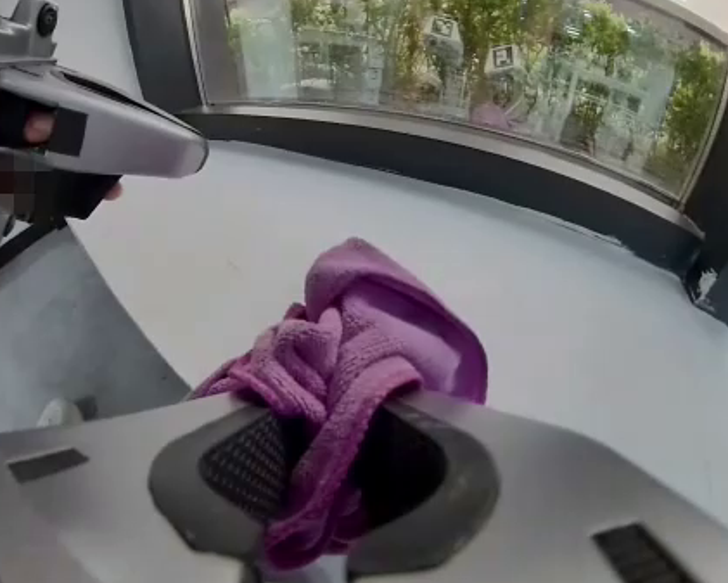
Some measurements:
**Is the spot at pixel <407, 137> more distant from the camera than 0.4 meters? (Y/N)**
N

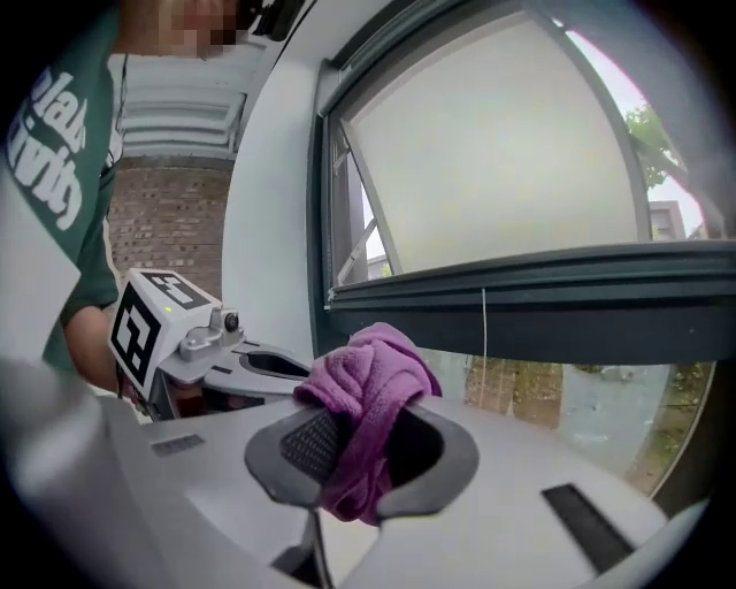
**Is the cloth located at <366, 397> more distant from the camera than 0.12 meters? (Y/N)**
N

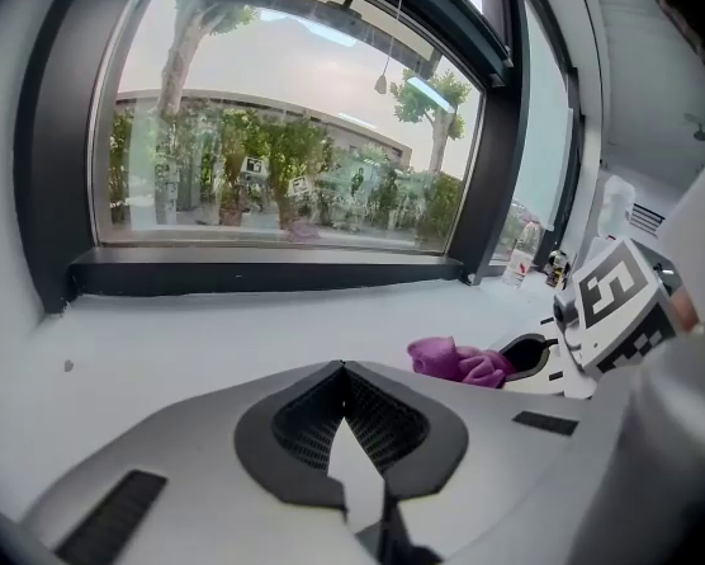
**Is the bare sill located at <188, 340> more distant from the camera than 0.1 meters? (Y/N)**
Y

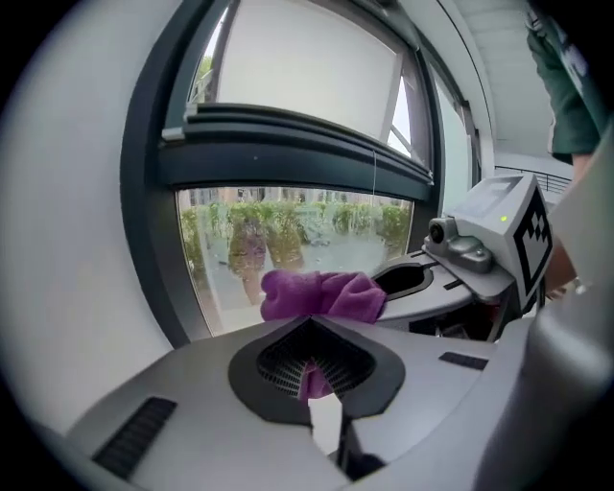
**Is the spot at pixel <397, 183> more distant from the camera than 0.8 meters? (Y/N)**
N

